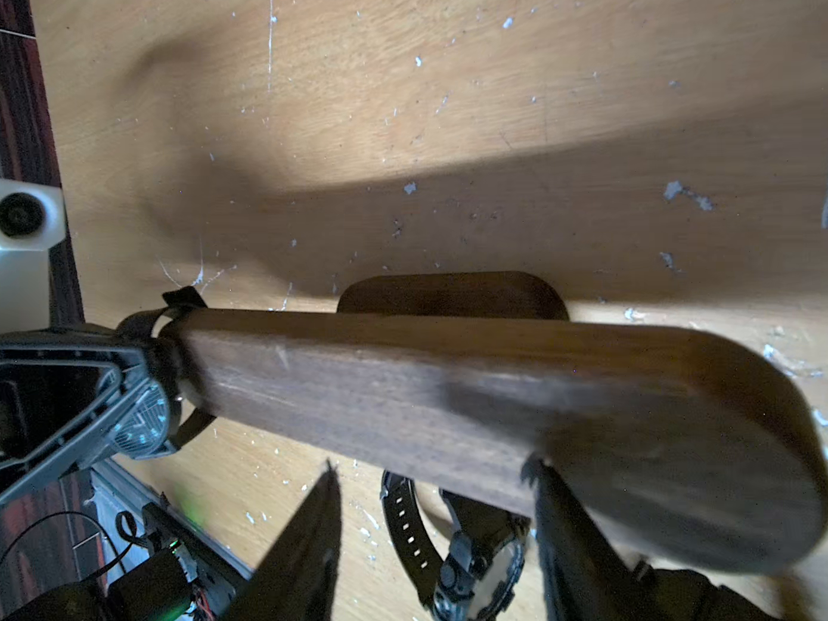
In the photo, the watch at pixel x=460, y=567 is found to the right of the gripper.
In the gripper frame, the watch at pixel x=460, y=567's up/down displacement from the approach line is 9.1 cm down.
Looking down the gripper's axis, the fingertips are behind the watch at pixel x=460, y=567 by 3.3 cm.
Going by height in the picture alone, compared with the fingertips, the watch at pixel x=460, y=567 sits lower.
